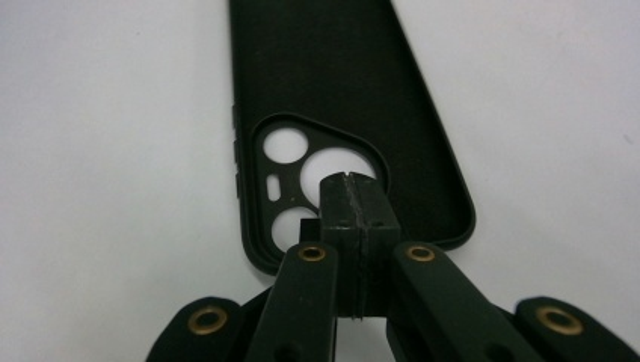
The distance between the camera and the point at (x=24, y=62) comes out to 14.5 centimetres.
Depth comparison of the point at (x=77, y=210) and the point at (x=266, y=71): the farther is the point at (x=266, y=71).
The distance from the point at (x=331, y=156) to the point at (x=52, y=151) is 10.8 centimetres.
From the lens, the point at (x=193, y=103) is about 13.9 centimetres away.
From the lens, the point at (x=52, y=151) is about 12.6 centimetres away.
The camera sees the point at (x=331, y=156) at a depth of 13.0 centimetres.
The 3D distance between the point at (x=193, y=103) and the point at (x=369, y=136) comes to 7.5 centimetres.
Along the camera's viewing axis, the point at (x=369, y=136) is 13.4 centimetres out.
